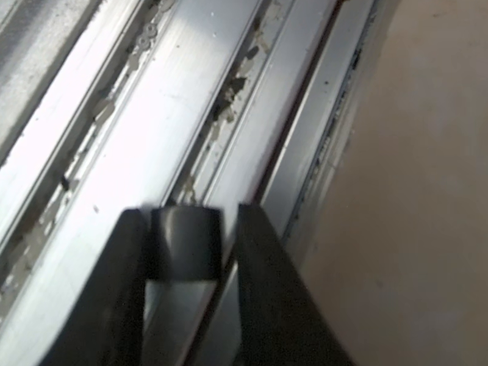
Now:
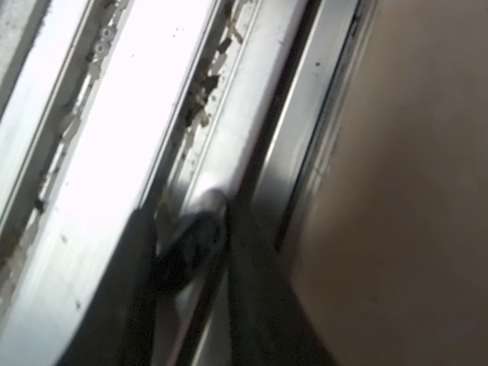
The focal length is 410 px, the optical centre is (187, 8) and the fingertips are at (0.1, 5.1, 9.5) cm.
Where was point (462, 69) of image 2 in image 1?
[450, 90]
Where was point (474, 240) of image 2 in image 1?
[461, 234]
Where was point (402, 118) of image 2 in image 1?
[404, 125]
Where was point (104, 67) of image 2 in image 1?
[143, 60]
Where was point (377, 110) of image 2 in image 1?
[384, 116]
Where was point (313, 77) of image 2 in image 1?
[322, 94]
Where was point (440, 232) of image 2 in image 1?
[433, 226]
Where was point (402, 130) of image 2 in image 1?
[404, 135]
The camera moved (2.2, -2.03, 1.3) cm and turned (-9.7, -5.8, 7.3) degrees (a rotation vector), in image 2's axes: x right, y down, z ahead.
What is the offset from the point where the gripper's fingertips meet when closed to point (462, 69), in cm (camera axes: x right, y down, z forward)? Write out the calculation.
Same point in image 1: (450, 90)
Lens distortion: small
With the camera's turn undone = (450, 90) rotated by (9.7, 5.8, -7.3) degrees = (513, -16)
Shift in y = -16 - 69 = -85 px
Pixels from centre = -16 - 8 = -24 px
Depth = (focal length * move down - pixels from centre * move ahead) / shift = (410 * (-2.03) - (-24) * 1.3) / (-85) = (-832.3 - (-31.2)) / (-85) = -801.1 / (-85) = 9.4 cm
Right of the camera = (x - centre x) * depth / focal length = (462 - 187) * 9.4 / 410 = 6.3 cm
Down from the camera = (y - centre y) * depth / focal length = (69 - 8) * 9.4 / 410 = 1.4 cm
From the fingertips = (right, down, depth) - fingertips = (6.3, 1.4, 9.4) - (0.1, 5.1, 9.5) = (6.2, -3.7, -0.1) cm
Would the fingertips close on that exact spot? no
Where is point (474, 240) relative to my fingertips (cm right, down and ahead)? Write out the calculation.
Same point in image 1: (461, 234)
Lens distortion: small
With the camera's turn undone = (461, 234) rotated by (9.7, 5.8, -7.3) degrees = (526, 126)
Shift in y = 126 - 240 = -114 px
Pixels from centre = 126 - 8 = 118 px
Depth = (focal length * move down - pixels from centre * move ahead) / shift = (410 * (-2.03) - 118 * 1.3) / (-114) = (-832.3 - 153.4) / (-114) = -985.7 / (-114) = 8.6 cm
Right of the camera ~ 6.1 cm
Down from the camera ~ 4.6 cm
From the fingertips = (right, down, depth) - fingertips = (6.1, 4.6, 8.6) - (0.1, 5.1, 9.5) = (6.0, -0.5, -0.9) cm
Would the fingertips close on that exact spot? no
